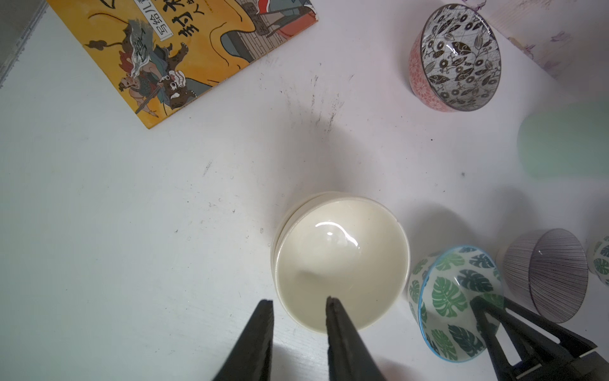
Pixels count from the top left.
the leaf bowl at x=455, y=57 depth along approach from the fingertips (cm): 27.0
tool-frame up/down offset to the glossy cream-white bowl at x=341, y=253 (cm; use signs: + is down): +8.7
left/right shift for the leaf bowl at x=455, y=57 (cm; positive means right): +21.0
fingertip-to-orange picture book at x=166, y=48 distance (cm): 25.8
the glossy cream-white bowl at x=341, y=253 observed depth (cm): 24.8
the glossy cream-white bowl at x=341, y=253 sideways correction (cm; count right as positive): +4.7
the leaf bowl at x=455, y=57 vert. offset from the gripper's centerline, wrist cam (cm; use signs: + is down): -10.5
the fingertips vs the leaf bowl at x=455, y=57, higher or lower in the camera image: lower
